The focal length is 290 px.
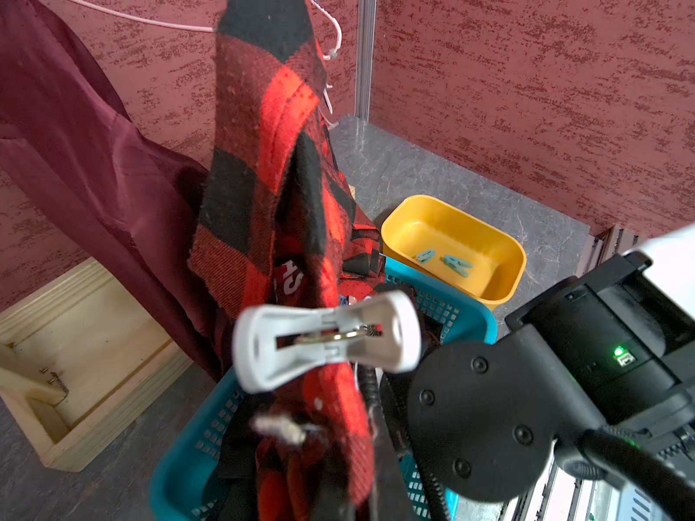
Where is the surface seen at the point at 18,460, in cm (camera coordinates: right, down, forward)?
(-39.8, 22.8, 37.6)

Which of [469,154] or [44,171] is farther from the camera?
[469,154]

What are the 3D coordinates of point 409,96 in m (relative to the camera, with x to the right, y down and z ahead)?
(0.174, -0.424, 0.796)

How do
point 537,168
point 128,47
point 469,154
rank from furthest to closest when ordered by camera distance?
1. point 469,154
2. point 537,168
3. point 128,47

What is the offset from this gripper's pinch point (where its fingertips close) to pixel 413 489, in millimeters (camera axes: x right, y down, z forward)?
(67, 180, 216)

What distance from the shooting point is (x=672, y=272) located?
4.34 inches

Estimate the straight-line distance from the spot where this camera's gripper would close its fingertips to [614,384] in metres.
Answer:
0.103

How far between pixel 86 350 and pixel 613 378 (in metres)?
0.602

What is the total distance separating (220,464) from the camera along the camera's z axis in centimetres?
28.7

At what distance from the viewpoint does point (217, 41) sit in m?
0.080

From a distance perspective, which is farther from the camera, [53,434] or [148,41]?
[148,41]

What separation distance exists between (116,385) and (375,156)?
676 millimetres

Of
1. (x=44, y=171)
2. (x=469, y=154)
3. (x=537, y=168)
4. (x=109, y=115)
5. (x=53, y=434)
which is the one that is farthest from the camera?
(x=469, y=154)

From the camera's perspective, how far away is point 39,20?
0.466 ft

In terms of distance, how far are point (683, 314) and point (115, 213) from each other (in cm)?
28.1

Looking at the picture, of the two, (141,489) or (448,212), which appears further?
(448,212)

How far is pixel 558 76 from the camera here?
56.2 centimetres

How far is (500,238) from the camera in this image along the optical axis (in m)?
0.537

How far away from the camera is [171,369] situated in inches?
16.33

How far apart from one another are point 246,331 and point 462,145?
2.771ft

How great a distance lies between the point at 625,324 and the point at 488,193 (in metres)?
0.653

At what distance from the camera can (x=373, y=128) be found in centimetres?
85.5

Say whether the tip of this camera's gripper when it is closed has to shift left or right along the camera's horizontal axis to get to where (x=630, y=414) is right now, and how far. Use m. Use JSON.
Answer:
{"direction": "right", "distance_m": 0.104}

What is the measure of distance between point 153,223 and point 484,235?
1.755 feet

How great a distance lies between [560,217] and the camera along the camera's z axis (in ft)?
2.139

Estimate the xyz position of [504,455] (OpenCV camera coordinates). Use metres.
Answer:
(0.063, 0.073, 0.114)

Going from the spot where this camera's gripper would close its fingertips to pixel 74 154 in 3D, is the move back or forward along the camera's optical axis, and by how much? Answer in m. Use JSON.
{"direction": "forward", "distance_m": 0.064}
